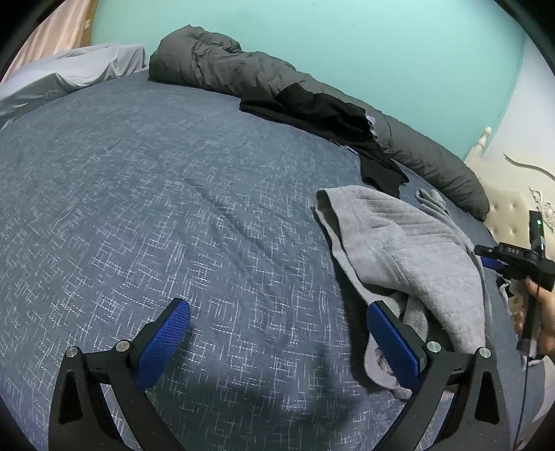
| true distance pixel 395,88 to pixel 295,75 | 639 millimeters |
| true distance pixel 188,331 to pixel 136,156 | 238 millimeters |
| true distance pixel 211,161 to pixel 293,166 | 142 millimeters |
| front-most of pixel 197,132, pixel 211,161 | Pixel 211,161 |
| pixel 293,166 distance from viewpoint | 353 millimeters |
